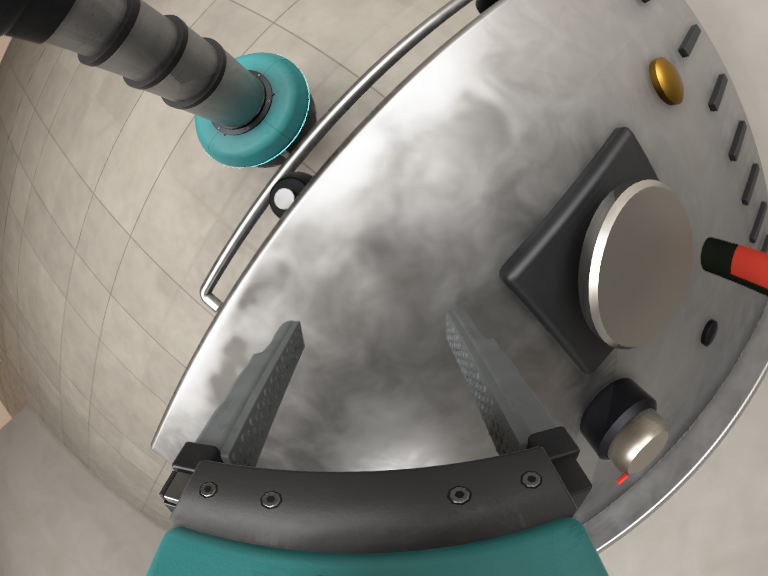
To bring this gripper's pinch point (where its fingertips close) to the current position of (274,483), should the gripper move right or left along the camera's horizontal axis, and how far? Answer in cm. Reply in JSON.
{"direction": "left", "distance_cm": 1.7}

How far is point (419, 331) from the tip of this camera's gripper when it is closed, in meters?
0.14

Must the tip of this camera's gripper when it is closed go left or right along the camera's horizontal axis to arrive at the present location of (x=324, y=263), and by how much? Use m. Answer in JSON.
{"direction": "left", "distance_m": 0.049}

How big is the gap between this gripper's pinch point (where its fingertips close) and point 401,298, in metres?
0.12

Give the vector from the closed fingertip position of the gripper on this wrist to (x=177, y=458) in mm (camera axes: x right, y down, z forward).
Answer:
(-52, 25, -105)

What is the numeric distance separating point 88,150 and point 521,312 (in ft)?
6.65

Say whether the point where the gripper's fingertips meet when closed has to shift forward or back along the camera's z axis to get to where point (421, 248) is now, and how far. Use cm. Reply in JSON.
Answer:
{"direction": "forward", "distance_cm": 10.6}

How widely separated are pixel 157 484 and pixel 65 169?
8.308 ft

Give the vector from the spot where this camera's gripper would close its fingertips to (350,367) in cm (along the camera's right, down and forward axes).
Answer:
(-2.9, 6.0, 14.1)

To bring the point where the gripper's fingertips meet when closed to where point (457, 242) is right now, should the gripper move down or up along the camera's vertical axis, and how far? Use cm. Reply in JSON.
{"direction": "up", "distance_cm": 6.5}

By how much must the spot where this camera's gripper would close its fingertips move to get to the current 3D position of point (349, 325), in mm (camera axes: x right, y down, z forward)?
(-28, 14, 126)

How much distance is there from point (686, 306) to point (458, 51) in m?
0.49

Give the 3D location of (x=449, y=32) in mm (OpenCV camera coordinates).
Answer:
(269, -1051, 906)

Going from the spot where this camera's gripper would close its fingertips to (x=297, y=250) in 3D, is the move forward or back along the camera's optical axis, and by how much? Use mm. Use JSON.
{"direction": "forward", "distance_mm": 103}

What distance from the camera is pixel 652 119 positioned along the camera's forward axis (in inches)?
8.91

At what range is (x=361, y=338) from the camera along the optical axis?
29.7cm

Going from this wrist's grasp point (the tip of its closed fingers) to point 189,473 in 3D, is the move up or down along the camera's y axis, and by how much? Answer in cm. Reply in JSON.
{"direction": "down", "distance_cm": 2.6}

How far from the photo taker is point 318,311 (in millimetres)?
288

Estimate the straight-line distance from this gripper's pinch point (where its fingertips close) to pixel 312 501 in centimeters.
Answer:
12.1

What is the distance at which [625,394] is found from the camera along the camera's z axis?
0.985ft
